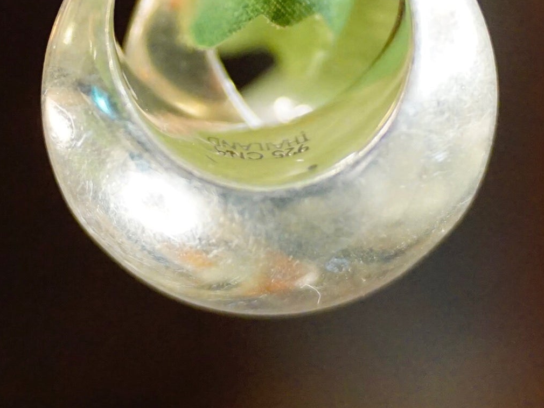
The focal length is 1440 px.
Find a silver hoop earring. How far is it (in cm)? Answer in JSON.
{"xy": [243, 159], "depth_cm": 7.1}
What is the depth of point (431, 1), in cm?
6.6
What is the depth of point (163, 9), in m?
0.09
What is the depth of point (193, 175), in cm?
6.6
